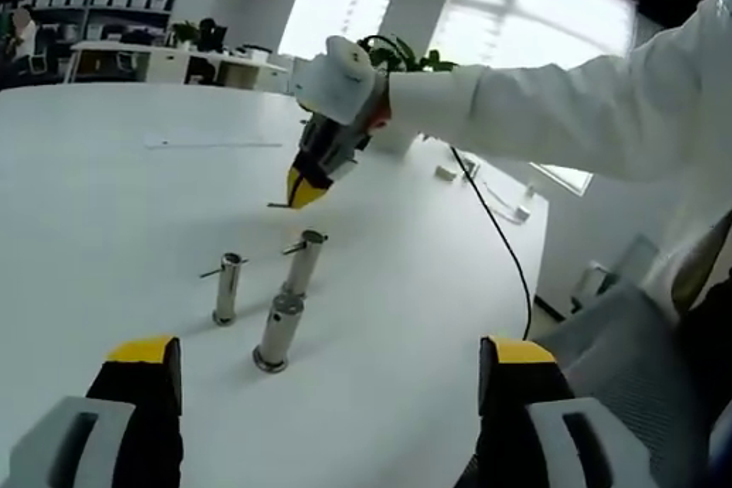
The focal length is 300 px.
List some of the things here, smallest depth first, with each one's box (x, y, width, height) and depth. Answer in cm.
1. silver metal cylinder: [253, 293, 51, 80]; 18.7 cm
2. silver metal cylinder: [212, 253, 32, 72]; 21.0 cm
3. silver metal cylinder: [282, 229, 44, 67]; 24.8 cm
4. green potted plant: [357, 35, 99, 121]; 81.1 cm
5. green potted plant: [171, 21, 29, 30]; 263.2 cm
6. white desk: [65, 41, 224, 50]; 323.7 cm

